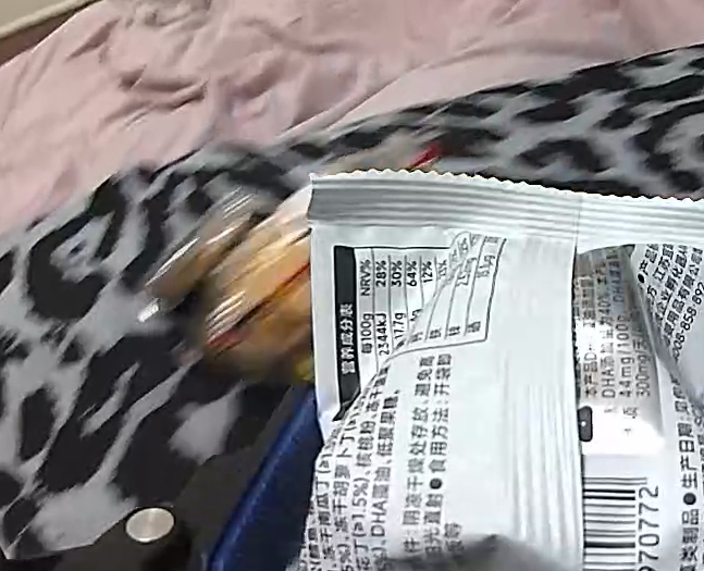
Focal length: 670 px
| the point at (371, 430) z-depth (cm) | 9.9 |
| the point at (298, 469) z-depth (cm) | 10.1 |
| the point at (201, 257) z-depth (cm) | 19.7 |
| the point at (81, 241) z-depth (cm) | 31.7 |
| the point at (680, 41) z-depth (cm) | 62.0 |
| the point at (445, 35) z-depth (cm) | 69.1 |
| straight-line distance the point at (371, 430) to the point at (668, 20) (cm) | 70.6 |
